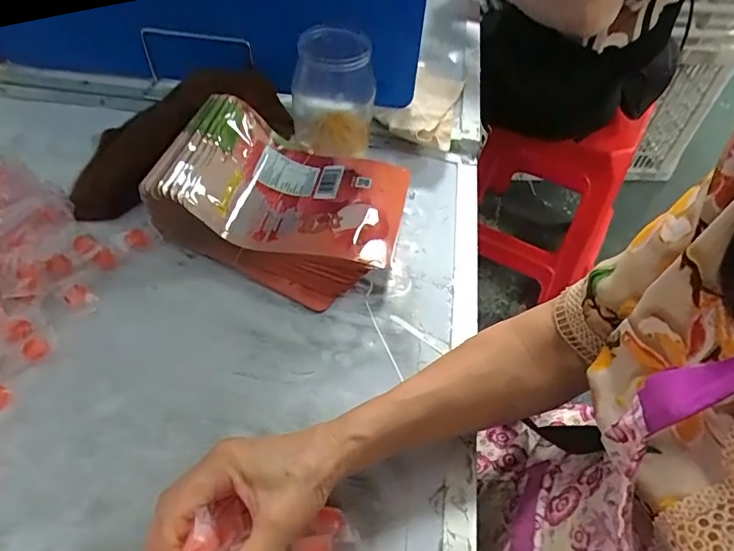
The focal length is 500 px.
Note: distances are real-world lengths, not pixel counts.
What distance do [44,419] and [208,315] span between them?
0.156 m

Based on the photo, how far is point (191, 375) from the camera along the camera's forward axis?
0.448 meters

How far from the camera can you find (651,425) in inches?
9.57

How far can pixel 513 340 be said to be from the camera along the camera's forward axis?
0.386 metres

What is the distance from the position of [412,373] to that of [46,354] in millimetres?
327

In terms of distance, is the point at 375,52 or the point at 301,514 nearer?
the point at 301,514

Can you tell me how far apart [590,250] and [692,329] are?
0.942 m

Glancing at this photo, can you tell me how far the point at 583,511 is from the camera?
1.143 ft

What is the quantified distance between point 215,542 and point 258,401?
0.147 m

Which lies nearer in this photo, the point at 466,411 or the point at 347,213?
the point at 466,411

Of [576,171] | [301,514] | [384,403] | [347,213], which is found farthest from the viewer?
[576,171]

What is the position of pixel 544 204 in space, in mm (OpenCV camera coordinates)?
(555, -221, 1575)

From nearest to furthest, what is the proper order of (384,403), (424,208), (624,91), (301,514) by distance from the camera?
(301,514), (384,403), (424,208), (624,91)

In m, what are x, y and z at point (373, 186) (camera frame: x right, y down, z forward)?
(0.007, -0.098, 0.553)

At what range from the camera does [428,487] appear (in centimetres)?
39.5

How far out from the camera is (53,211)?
50.9 cm

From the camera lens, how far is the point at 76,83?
2.201 ft

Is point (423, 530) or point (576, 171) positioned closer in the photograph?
point (423, 530)

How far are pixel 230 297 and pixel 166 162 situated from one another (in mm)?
147

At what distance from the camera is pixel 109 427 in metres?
0.412

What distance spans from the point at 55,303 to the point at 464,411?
39.3 cm

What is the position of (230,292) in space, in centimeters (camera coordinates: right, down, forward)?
(-13.6, 1.7, 49.8)

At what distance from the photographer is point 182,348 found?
46.6 cm
